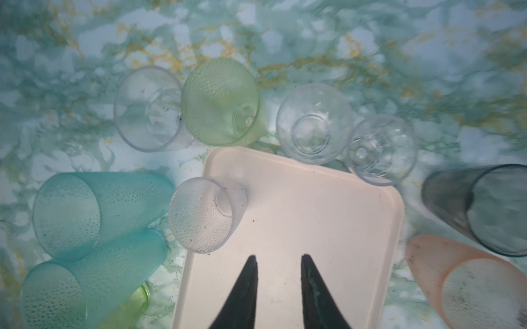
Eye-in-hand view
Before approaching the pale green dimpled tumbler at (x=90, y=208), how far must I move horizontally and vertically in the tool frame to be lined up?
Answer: 16.9 cm left, 2.6 cm down
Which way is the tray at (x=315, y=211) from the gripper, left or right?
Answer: right
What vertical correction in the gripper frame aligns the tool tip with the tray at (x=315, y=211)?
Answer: 8.6 cm down
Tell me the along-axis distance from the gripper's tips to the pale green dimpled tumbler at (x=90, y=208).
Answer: 7.2 cm
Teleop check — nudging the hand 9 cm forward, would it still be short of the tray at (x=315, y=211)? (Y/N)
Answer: Y
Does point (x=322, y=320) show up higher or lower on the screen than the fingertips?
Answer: lower
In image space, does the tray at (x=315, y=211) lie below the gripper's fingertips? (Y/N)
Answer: N
